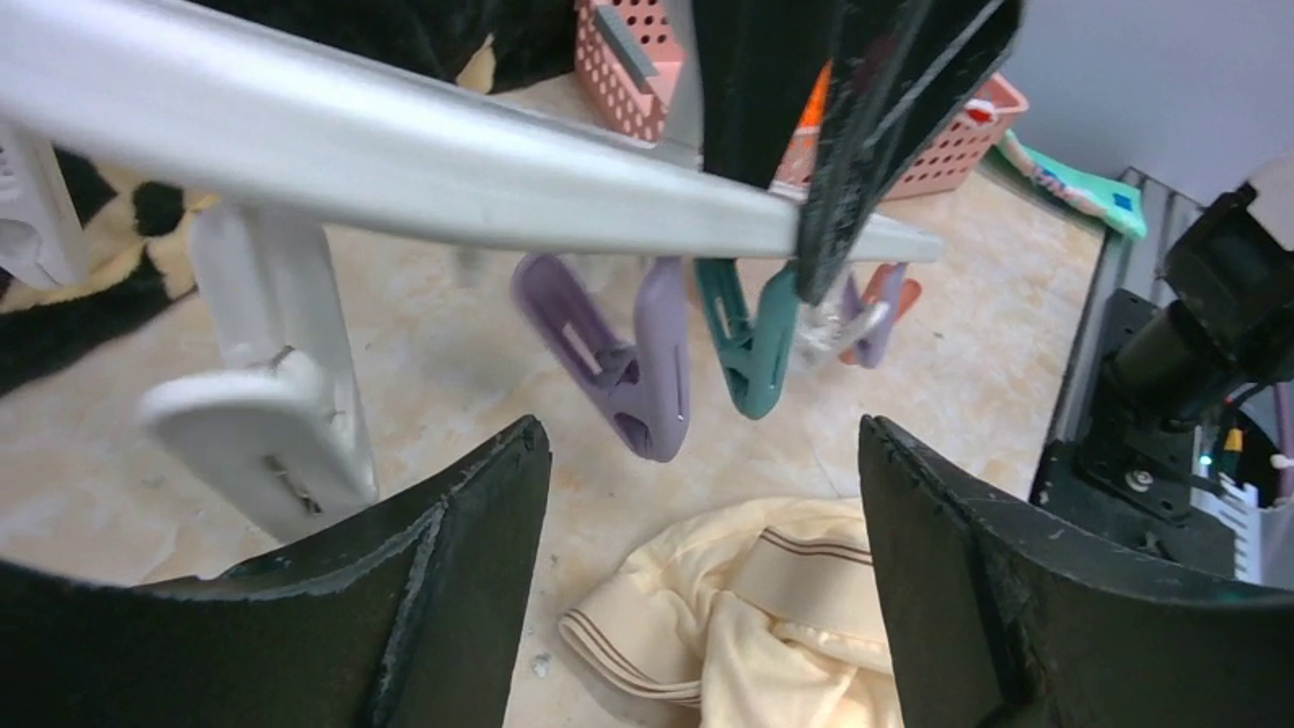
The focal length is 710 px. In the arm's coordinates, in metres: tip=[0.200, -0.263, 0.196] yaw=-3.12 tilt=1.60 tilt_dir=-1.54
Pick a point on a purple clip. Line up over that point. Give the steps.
Purple clip: pixel (641, 385)
Going straight down, the gripper lands at: (615, 677)
Gap right in the picture: about -0.015 m (measured parallel to the ground, though from here the point appears right of the landing spot)
Gap up in the picture: about 0.001 m
Picture right, in the arm's axes = (cos(yaw), sin(yaw)) = (cos(-3.12), sin(-3.12)) = (-1.000, -0.022)
Picture up, in the arm's axes = (-sin(yaw), cos(yaw)) = (0.022, -1.000)
Move = gap right * picture right + gap up * picture up = -0.015 * (-1.000, -0.022) + 0.001 * (0.022, -1.000) = (0.015, -0.001) m
Goal = tip + move = (0.200, -0.263) + (0.015, -0.001) = (0.215, -0.264) m
Distance to move = sqrt(0.015^2 + (-0.001)^2) = 0.015 m
Lined up before moving (within 0.02 m)? 0.015 < 0.02, so yes
